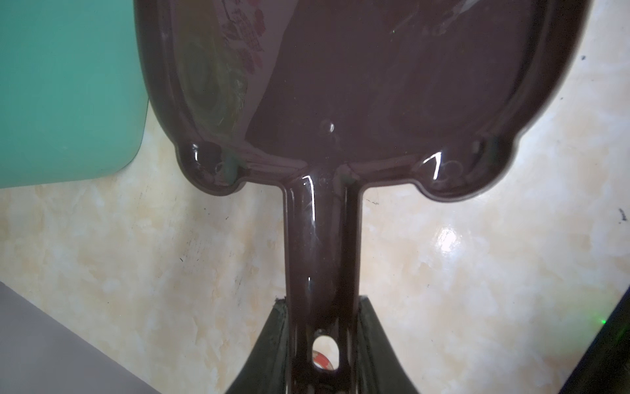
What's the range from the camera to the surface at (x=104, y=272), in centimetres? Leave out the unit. 23.2
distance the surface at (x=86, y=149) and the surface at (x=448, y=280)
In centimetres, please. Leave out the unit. 28.3
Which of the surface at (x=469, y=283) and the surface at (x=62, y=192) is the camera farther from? surface at (x=62, y=192)
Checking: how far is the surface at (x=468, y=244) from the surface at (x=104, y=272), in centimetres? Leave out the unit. 34.3
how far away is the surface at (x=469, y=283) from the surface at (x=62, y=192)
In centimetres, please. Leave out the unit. 39.3
